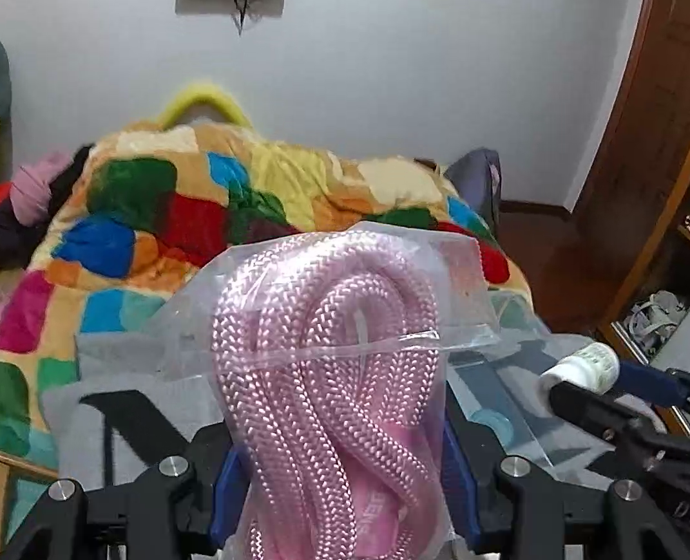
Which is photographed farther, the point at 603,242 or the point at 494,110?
the point at 603,242

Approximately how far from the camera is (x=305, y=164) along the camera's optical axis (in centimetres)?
81.6

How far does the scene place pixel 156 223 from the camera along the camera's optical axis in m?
0.589

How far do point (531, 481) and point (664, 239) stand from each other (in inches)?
60.50

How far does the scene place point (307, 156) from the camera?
82.9 centimetres

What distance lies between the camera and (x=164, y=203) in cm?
59.5

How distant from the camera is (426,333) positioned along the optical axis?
9.9 centimetres

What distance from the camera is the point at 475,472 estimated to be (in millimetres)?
75

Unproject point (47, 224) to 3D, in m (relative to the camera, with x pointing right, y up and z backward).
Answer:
(-0.636, 0.123, -0.667)

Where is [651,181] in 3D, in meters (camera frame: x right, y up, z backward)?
(1.637, 0.539, -1.603)

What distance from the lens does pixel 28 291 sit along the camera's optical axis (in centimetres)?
42.7

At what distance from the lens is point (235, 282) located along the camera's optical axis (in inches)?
3.69

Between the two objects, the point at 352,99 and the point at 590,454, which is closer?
the point at 590,454

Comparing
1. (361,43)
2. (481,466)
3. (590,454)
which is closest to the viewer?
(481,466)

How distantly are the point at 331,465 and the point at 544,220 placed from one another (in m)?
2.552

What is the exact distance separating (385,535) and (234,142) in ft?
2.591

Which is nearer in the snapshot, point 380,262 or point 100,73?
point 380,262

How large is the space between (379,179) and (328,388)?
806 mm

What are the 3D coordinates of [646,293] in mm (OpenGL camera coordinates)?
(1254, -48, -1298)

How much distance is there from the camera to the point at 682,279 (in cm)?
128.7

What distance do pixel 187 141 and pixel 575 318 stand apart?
162.7 cm

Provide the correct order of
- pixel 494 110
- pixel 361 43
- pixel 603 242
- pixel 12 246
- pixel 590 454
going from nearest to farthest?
pixel 590 454 → pixel 12 246 → pixel 361 43 → pixel 494 110 → pixel 603 242

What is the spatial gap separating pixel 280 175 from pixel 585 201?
2129 millimetres
